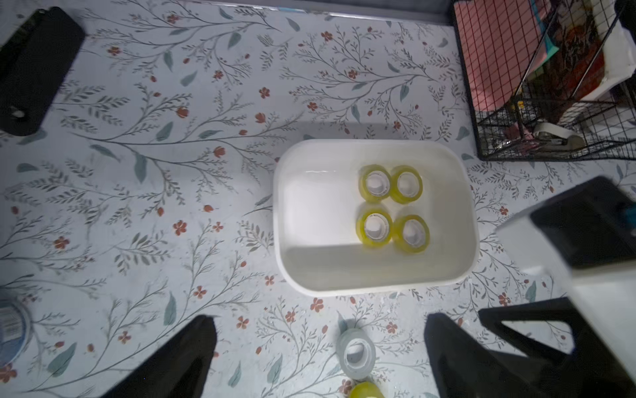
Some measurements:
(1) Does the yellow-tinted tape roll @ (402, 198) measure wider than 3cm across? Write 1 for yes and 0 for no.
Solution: 1
